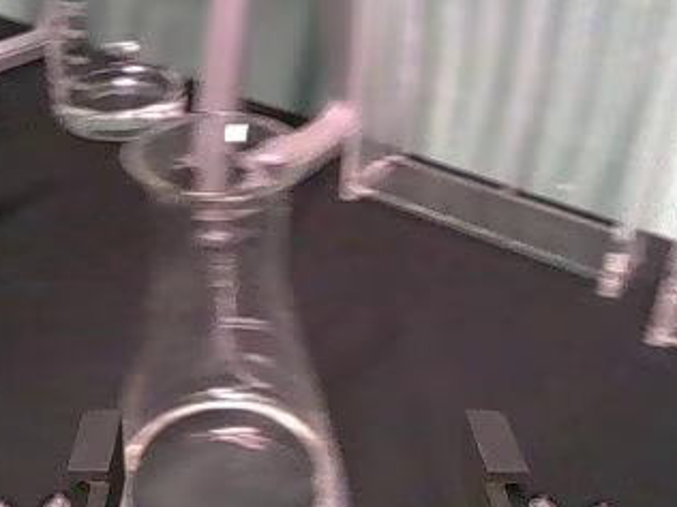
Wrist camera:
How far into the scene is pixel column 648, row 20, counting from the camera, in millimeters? Approx. 430 mm.
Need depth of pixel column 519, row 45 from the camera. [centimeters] Approx. 46.7 cm.
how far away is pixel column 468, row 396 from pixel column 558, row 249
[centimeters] Approx. 12.3 cm.
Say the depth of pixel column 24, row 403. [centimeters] Approx. 34.0 cm.
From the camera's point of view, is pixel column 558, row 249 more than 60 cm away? No.
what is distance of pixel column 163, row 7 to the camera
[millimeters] Approx. 515 mm.
